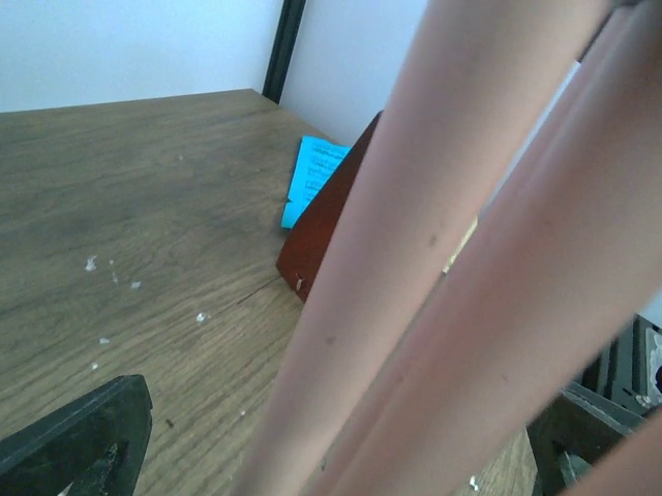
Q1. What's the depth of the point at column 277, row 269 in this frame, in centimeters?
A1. Somewhere near 44.2 cm.

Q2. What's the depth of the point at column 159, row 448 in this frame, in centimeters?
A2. Somewhere near 27.0 cm.

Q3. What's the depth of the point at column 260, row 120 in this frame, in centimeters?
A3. Somewhere near 71.6 cm.

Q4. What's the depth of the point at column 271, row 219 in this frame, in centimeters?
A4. Somewhere near 50.6 cm.

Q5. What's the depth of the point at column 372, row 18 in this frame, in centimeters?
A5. Somewhere near 69.5 cm.

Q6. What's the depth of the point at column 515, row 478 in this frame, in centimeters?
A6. Somewhere near 34.1 cm.

